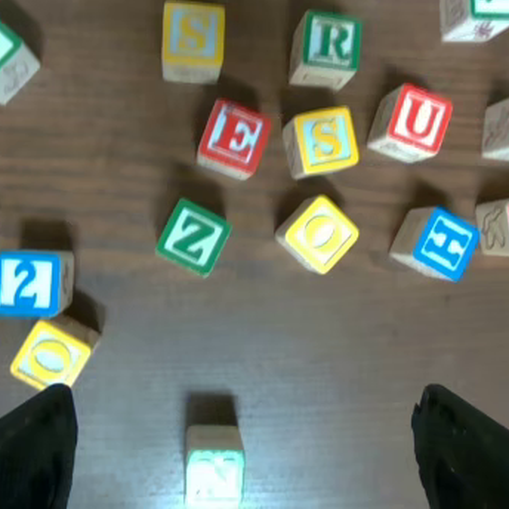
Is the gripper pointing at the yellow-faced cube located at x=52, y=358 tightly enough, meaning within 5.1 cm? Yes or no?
No
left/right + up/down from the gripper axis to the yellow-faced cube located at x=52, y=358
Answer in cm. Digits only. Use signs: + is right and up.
[-9.1, -8.0]
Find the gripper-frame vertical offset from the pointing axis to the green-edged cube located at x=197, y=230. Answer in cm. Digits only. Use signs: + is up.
-2.7
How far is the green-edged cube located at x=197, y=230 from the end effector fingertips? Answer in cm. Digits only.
15.1
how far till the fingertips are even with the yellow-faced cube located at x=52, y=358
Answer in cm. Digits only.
11.2
